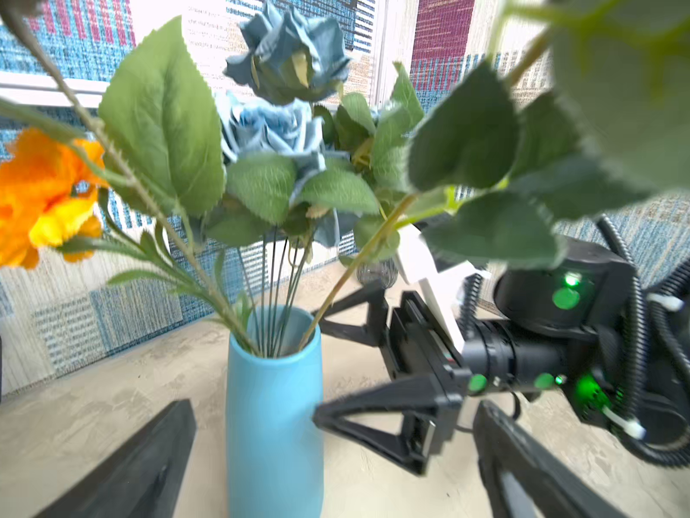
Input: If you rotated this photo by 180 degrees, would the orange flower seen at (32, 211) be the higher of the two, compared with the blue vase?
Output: no
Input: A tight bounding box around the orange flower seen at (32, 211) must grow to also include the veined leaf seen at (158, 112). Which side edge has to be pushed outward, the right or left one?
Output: right
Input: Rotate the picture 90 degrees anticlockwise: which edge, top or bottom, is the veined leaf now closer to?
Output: bottom
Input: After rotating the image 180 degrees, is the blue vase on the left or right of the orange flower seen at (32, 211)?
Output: left
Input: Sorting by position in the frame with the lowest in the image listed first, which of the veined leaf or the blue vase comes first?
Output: the blue vase
